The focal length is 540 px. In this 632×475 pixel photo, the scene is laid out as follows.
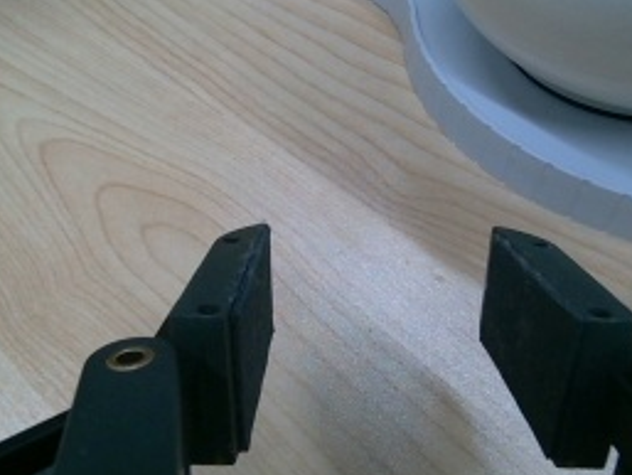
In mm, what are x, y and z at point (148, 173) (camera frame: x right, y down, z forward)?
(-49, -19, 161)

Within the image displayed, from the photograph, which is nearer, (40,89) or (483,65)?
(483,65)

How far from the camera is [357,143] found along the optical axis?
16.3cm

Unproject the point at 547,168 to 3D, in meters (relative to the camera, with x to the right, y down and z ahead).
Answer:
(0.061, -0.018, 0.138)

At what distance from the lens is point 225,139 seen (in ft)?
0.550

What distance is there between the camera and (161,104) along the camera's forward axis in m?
0.178

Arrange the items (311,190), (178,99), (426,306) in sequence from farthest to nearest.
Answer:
1. (178,99)
2. (311,190)
3. (426,306)

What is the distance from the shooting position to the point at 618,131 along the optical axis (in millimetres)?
143

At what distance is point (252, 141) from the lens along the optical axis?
167 mm

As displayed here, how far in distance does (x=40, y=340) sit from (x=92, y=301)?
0.048 feet

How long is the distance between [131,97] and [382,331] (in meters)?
0.116

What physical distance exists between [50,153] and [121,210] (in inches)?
1.38

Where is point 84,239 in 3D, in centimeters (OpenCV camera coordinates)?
(-6.3, 0.1, 14.8)

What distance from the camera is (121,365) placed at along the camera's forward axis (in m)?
0.068

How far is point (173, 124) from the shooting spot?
17.2 cm

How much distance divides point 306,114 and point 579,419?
0.124m

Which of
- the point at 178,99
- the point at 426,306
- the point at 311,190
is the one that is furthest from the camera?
the point at 178,99

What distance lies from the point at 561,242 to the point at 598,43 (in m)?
0.053

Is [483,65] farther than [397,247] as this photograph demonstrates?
Yes

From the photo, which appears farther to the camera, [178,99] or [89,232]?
[178,99]

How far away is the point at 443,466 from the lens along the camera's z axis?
0.360 ft

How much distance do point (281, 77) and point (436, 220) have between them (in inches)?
2.99

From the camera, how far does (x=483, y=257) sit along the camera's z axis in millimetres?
138
